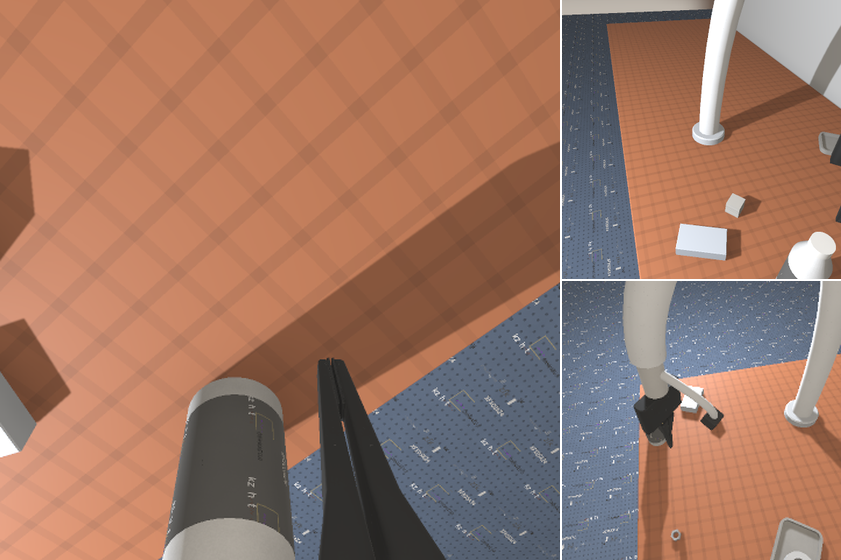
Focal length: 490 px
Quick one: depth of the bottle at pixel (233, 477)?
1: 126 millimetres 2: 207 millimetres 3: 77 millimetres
2: 207 millimetres
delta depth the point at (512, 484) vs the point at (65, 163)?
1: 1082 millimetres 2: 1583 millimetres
1: 1082 millimetres
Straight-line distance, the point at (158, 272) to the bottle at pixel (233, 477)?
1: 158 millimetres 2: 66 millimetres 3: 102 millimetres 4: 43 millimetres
3: 102 millimetres
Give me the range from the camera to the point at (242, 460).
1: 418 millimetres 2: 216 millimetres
2: 216 millimetres
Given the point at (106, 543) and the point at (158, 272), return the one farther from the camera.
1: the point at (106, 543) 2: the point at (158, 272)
1: the point at (106, 543)
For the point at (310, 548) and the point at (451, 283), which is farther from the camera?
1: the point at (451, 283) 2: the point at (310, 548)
2: the point at (310, 548)
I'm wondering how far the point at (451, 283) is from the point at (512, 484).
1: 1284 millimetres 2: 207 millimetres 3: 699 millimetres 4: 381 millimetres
1: 1284 millimetres
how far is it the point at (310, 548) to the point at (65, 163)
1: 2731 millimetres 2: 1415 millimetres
2: 1415 millimetres
